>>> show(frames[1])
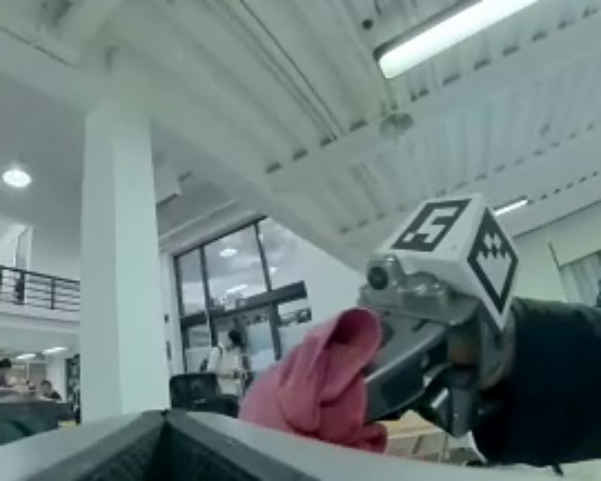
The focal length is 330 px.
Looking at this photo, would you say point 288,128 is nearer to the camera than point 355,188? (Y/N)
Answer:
Y
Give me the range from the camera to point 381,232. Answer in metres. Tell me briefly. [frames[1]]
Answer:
4.58 meters.
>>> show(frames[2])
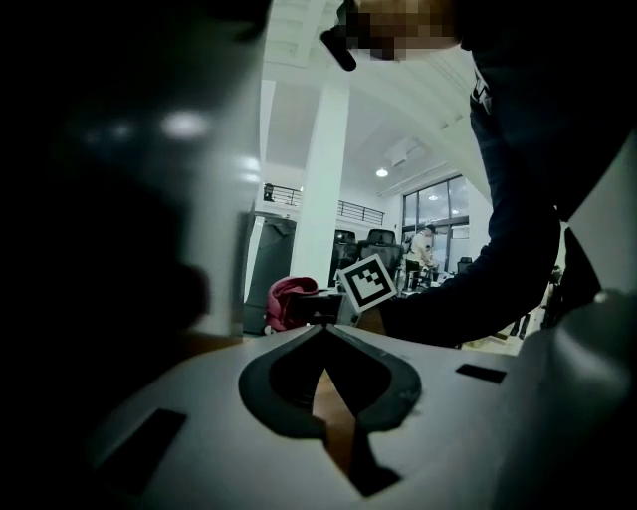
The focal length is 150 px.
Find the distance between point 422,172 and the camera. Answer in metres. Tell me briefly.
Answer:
Depth: 4.84 meters.
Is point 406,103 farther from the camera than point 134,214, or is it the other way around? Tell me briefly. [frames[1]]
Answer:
Point 406,103 is further.
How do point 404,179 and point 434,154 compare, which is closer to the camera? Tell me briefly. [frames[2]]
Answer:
Point 434,154 is closest.
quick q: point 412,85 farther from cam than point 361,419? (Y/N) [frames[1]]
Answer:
Y
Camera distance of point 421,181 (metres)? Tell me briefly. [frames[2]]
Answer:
It's about 5.21 meters away.
